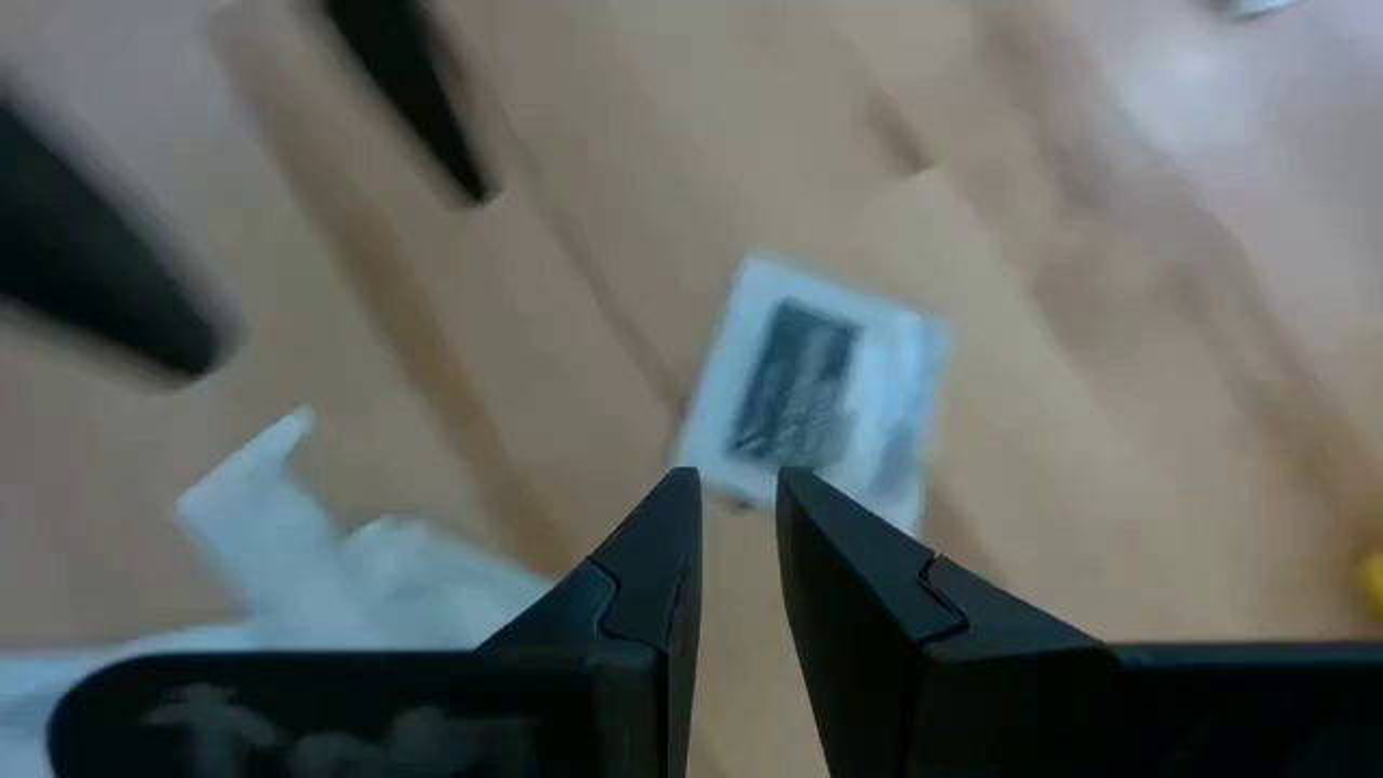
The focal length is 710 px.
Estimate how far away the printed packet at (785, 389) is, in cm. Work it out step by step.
Real size ~ 5.4 cm
Edge pixels: (703, 362), (928, 438)
Size in the image = sqrt((928 - 703)**2 + (438 - 362)**2) = 237 px
Depth = focal length * real size / size in the image = 710 * 5.4 / 237 = 16.2 cm
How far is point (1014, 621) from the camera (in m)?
0.06
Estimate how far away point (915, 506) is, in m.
0.16
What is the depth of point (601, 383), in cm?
15.2
